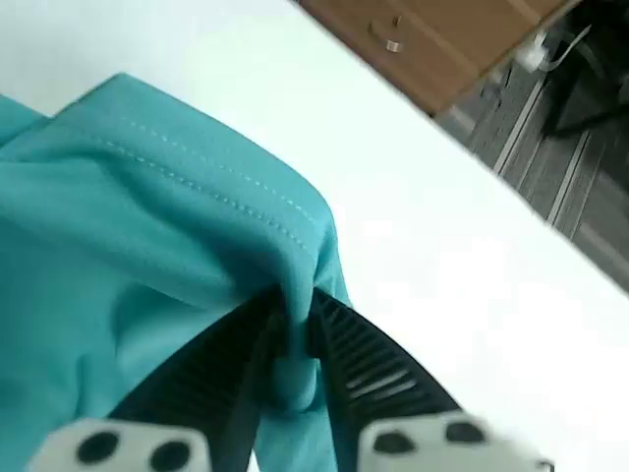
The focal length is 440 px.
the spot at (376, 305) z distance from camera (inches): 11.9
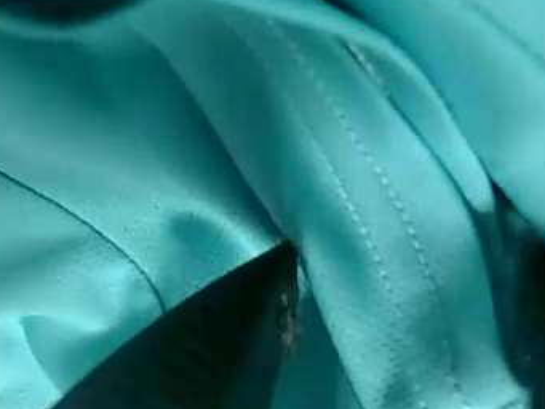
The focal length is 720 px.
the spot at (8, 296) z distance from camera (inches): 5.6
